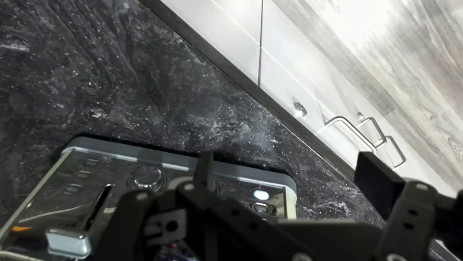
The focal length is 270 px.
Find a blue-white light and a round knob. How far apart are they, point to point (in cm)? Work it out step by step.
Blue-white light: pixel (261, 195), depth: about 29.4 cm
Round knob: pixel (147, 176), depth: about 26.0 cm
Offset in the image plane: about 11.9 cm
Depth offset = 29.4 - 26.0 = 3.4 cm
Distance = sqrt(offset in the image plane^2 + depth offset^2) = sqrt(11.9^2 + 3.4^2) = 12.4 cm
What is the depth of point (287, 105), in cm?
35.0
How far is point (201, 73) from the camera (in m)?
0.250
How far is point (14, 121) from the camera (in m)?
0.309
